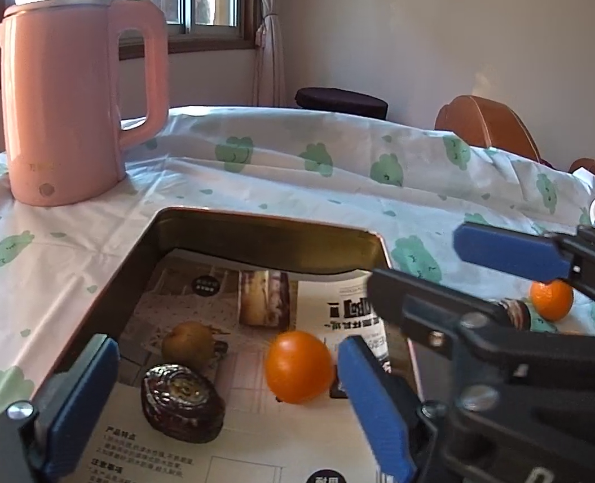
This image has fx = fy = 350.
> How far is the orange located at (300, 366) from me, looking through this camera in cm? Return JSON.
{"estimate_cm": 14.9}
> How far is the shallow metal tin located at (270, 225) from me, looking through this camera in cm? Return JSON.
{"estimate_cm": 22.5}
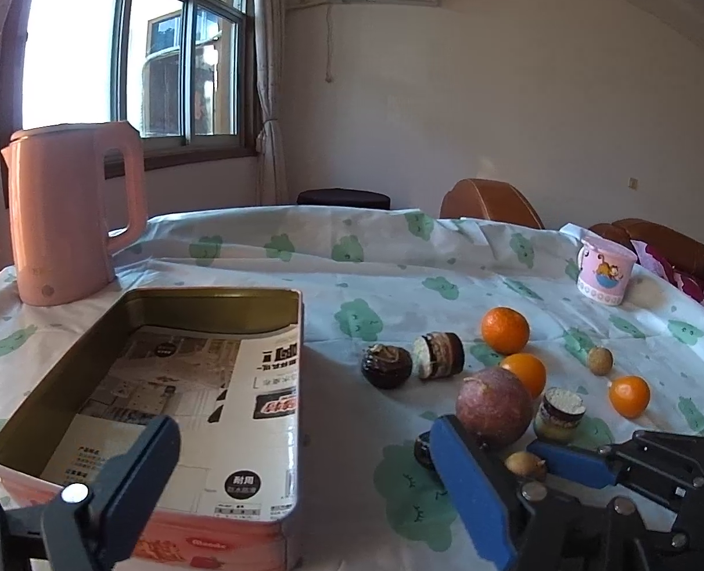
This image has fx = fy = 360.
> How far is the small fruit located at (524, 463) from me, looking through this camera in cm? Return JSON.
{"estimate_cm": 14.8}
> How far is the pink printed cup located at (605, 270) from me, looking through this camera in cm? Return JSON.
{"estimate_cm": 43.6}
